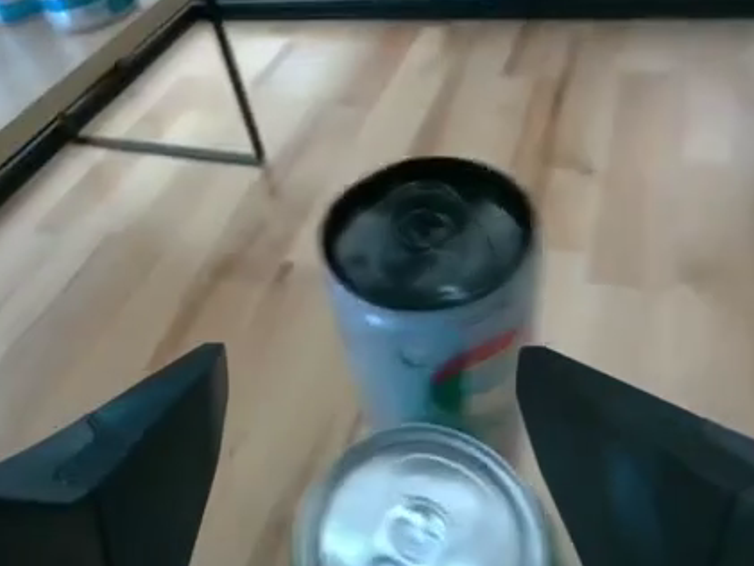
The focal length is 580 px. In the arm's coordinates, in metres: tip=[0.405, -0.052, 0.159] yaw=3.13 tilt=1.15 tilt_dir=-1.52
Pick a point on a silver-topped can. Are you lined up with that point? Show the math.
Silver-topped can: pixel (419, 518)
Where the gripper would land, going straight down: (389, 472)
Gap right in the image ≈ 0.006 m
Gap up in the image ≈ -0.011 m
Image right, in the arm's axes = (cos(yaw), sin(yaw)) = (cos(3.13), sin(3.13)) = (-1.000, 0.012)
Image up, in the arm's axes = (-sin(yaw), cos(yaw)) = (-0.012, -1.000)
Move = gap right × image right + gap up × image up = 0.006 × (-1.000, 0.012) + (-0.011) × (-0.012, -1.000) = (-0.006, 0.011) m
Goal = tip + move = (0.405, -0.052) + (-0.006, 0.011) = (0.399, -0.041) m
Distance to move = √((-0.006)² + 0.011²) = 0.013 m
Lined up (within 0.02 m)? 0.013 < 0.02, so yes
